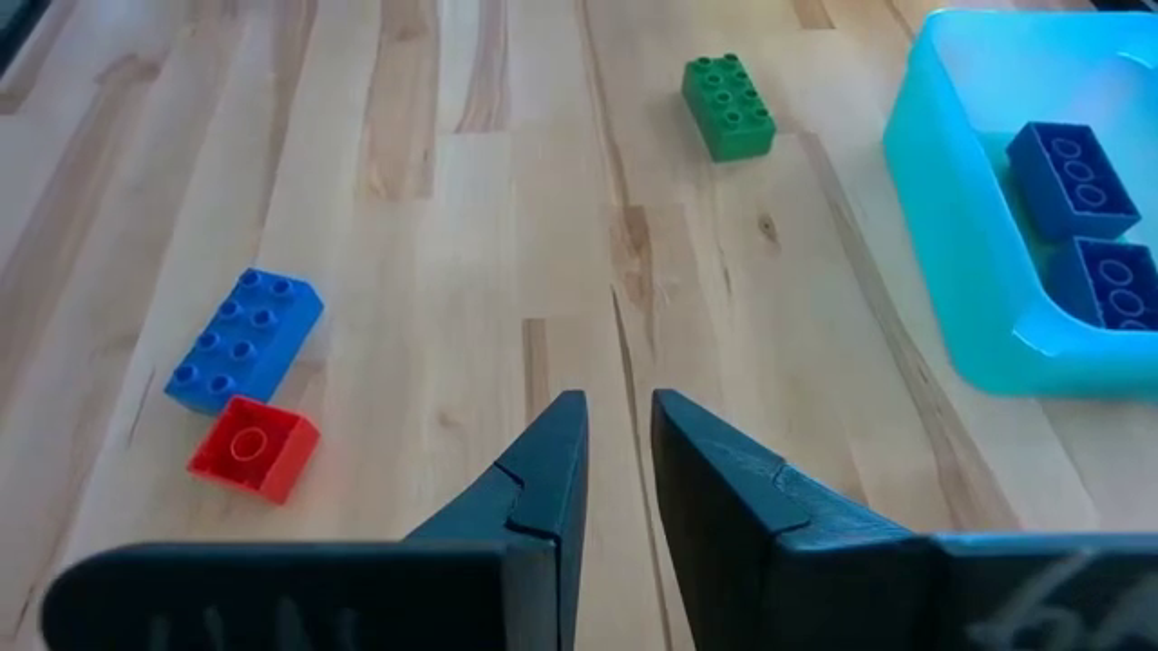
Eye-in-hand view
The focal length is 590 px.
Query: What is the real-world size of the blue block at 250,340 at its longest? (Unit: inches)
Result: 2.5 in
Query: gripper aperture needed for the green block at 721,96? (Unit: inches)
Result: 1.4 in
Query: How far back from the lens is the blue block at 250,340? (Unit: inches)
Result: 9.6 in
